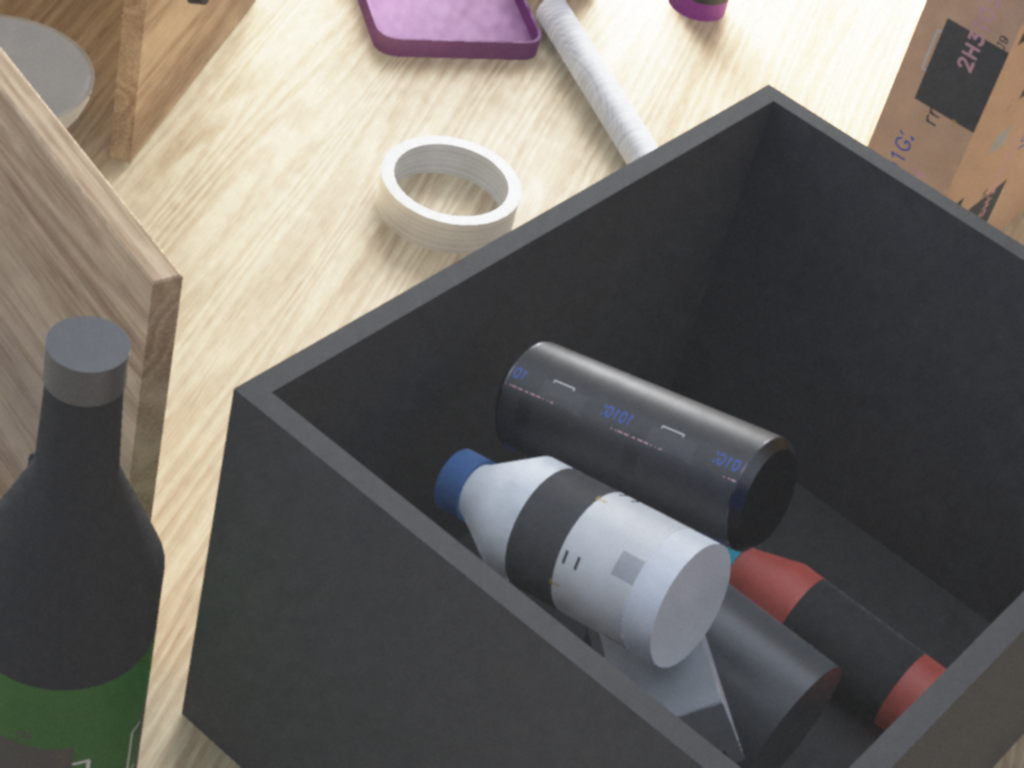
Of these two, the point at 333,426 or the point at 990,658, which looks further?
the point at 333,426

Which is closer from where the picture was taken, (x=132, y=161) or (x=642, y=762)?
(x=642, y=762)

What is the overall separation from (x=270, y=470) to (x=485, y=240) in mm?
471

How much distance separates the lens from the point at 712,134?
1.054 m

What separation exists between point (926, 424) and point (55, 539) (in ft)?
1.756

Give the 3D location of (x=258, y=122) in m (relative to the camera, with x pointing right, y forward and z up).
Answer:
(-0.169, 1.350, 0.174)

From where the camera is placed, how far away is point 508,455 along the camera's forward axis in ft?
3.578

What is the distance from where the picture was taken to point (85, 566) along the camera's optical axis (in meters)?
0.767

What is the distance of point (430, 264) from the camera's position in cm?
127.9

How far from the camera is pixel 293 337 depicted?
47.33 inches

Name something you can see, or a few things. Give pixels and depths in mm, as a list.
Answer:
- bottle [77,570]: 766 mm
- can [648,444]: 873 mm

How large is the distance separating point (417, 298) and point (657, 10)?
28.23 inches

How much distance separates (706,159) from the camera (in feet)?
3.493

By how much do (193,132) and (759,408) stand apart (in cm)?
42.0

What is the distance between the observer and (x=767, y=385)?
3.870 feet

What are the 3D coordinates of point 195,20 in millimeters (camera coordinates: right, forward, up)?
(-206, 1318, 237)

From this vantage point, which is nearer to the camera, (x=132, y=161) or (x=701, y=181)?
(x=701, y=181)

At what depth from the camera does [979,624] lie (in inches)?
44.97
